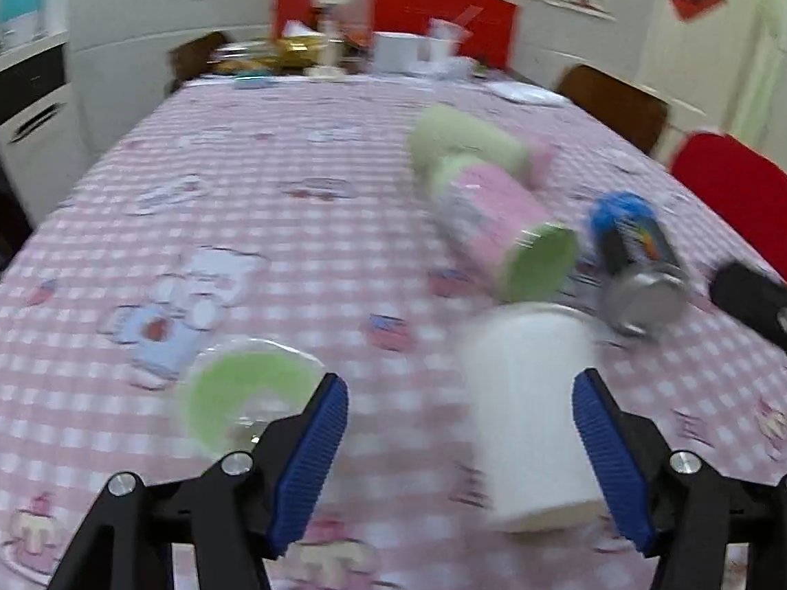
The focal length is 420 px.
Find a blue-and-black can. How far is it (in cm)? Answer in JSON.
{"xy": [643, 299], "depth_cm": 25.7}
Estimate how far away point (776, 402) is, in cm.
24.7
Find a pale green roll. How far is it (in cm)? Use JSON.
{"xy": [445, 132], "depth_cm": 36.7}
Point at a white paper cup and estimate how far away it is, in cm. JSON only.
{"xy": [521, 355], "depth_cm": 16.9}
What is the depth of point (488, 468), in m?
0.151
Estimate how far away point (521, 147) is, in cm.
37.5
